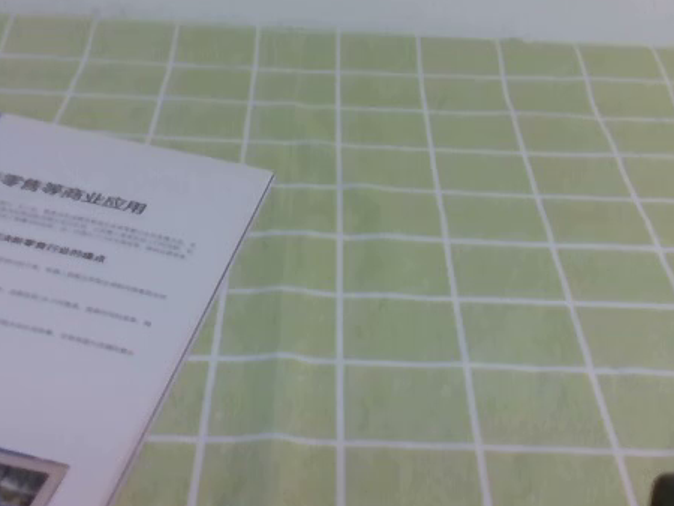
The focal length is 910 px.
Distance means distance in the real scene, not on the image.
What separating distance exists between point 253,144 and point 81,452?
20.6cm

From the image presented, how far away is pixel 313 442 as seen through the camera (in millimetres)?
306

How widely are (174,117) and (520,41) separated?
229 millimetres

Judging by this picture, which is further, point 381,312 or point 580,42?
point 580,42

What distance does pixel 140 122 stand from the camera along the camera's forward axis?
0.467 meters

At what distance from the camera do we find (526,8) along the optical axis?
564 millimetres

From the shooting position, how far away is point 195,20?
566 millimetres

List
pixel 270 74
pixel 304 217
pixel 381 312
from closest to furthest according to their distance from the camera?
pixel 381 312 < pixel 304 217 < pixel 270 74

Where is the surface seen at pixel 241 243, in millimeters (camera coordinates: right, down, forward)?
(-41, -4, 392)

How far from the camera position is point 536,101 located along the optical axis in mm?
512

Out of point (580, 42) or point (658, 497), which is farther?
point (580, 42)

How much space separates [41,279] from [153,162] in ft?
0.316

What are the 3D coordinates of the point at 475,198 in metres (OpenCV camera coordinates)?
(0.066, -0.026, 0.431)

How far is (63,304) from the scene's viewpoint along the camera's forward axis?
0.351 meters

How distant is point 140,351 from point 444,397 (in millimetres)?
113

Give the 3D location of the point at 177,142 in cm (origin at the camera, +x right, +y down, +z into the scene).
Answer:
(-7.9, -5.4, 45.4)

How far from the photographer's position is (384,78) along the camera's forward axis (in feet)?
1.718

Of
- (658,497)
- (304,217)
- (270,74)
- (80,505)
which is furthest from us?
(270,74)

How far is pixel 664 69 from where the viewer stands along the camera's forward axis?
0.553 m

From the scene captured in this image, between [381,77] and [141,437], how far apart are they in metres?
0.290

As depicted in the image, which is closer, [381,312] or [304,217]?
[381,312]

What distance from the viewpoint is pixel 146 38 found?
54.4cm

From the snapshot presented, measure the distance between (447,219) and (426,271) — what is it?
4.2 cm
